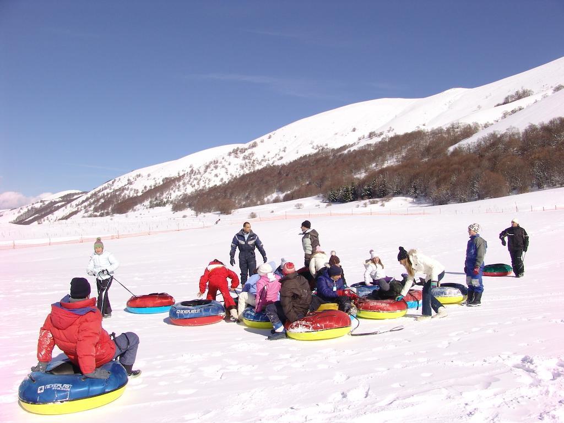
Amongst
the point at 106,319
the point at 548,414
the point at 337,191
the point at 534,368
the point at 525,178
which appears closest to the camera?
the point at 548,414

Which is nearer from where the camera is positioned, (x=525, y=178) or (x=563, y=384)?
(x=563, y=384)

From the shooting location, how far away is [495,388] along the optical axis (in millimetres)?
3947

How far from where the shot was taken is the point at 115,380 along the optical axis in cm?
442

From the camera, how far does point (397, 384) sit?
14.2 ft

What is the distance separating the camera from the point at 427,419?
354 centimetres

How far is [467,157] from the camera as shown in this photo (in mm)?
59156

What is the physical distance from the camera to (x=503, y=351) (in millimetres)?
4930

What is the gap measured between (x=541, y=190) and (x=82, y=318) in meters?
48.5

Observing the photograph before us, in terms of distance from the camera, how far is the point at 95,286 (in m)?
14.0

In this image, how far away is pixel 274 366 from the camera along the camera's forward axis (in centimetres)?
534

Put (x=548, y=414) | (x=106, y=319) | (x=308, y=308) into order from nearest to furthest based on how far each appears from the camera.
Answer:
(x=548, y=414) < (x=308, y=308) < (x=106, y=319)

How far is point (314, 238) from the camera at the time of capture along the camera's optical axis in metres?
10.1

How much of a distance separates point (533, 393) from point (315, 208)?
5764 cm

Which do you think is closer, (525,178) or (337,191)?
(525,178)

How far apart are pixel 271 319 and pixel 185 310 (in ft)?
6.25

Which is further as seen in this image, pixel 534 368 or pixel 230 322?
pixel 230 322

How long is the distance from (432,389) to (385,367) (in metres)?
0.88

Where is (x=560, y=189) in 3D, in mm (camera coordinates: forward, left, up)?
(36562, -25045, 2003)

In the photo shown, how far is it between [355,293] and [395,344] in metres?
2.46

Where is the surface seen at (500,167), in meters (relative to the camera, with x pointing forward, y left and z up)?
(49.91, -26.83, 5.37)

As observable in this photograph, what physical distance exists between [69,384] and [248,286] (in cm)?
435

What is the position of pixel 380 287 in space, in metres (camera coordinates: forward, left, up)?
(8.54, -2.06, -1.60)
